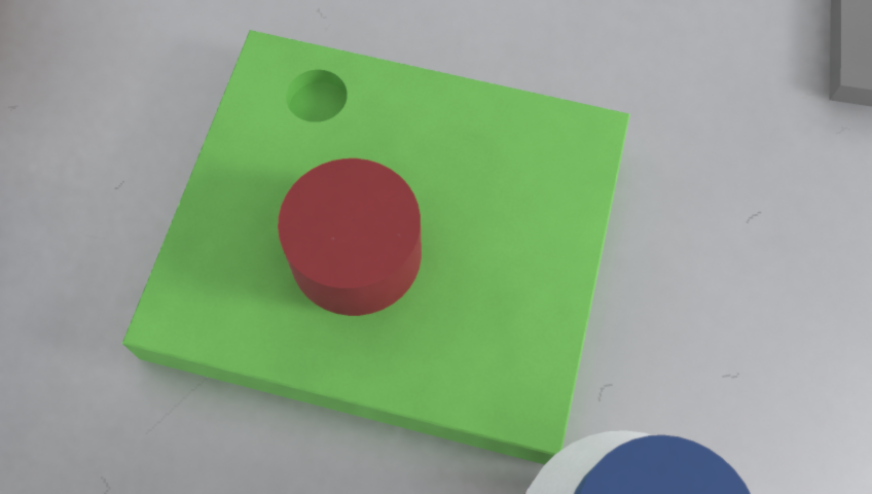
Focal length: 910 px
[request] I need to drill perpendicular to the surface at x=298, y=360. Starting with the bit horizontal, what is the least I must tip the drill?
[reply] 90°
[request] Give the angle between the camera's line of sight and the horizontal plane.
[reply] 67°
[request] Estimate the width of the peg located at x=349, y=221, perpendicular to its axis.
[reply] 0.037 m
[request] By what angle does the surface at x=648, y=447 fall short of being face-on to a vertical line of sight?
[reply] 0°
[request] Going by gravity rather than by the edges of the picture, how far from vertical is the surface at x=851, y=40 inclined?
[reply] 90°
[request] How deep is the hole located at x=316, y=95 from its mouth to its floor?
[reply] 0.007 m
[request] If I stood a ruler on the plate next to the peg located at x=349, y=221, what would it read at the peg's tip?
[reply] 0.022 m
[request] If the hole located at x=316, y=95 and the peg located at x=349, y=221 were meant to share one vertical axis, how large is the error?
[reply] 0.054 m
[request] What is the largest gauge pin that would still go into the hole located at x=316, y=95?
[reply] 0.019 m
